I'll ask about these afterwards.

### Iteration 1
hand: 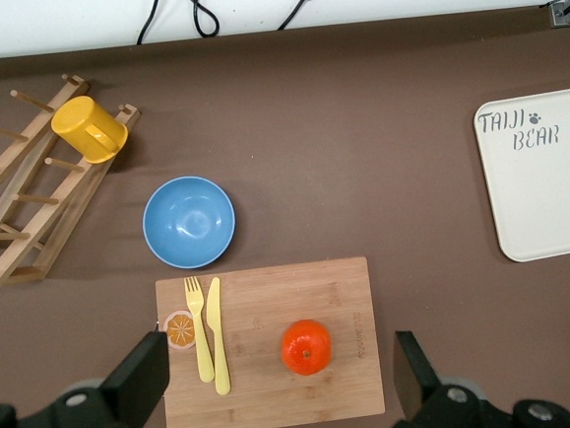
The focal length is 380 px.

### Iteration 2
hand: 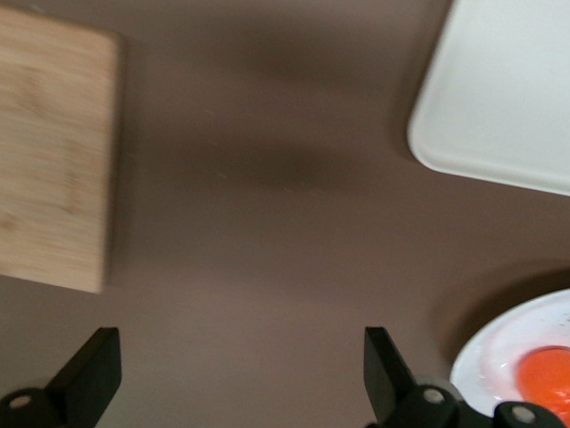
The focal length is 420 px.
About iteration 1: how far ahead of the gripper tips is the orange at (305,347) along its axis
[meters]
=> Roughly 0.349 m ahead of the tips.
